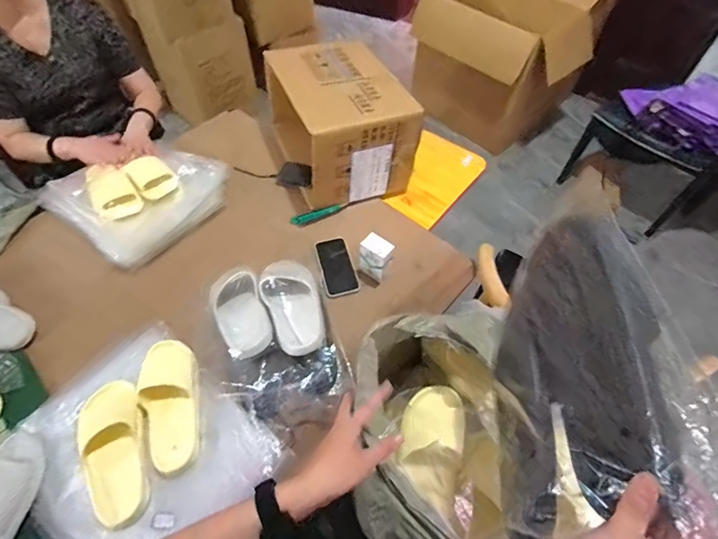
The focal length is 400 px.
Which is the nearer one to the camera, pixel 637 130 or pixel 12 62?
pixel 12 62

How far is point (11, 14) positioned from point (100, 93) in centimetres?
23.9

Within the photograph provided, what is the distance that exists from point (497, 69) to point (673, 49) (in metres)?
0.755

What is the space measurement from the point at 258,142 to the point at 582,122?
5.620ft

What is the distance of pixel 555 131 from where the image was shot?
2009 millimetres

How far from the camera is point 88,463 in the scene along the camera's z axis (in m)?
0.675

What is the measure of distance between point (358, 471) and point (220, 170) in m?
0.850

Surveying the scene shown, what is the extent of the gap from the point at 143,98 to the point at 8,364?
0.863 metres

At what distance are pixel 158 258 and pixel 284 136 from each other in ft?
1.728

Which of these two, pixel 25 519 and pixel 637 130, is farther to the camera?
pixel 637 130

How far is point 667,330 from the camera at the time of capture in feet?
5.210

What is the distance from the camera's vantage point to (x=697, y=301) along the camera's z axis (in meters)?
1.560

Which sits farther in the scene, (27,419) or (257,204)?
(257,204)

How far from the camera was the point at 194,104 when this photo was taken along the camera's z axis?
2.004 metres

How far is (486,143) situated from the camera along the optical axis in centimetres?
206.9

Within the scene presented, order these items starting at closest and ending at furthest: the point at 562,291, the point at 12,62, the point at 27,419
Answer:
the point at 562,291, the point at 27,419, the point at 12,62

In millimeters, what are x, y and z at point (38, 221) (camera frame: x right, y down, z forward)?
(-794, -118, 978)

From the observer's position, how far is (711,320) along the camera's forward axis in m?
1.526

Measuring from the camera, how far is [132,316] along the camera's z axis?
38.71 inches

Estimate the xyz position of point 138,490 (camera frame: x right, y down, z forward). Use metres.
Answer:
(-0.365, 0.365, 0.655)

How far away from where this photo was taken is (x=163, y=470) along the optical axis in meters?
0.668

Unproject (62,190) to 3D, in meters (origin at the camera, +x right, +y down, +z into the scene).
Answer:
(-0.747, -0.199, 0.996)

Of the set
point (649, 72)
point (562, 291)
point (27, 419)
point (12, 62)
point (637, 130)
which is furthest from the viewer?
point (649, 72)
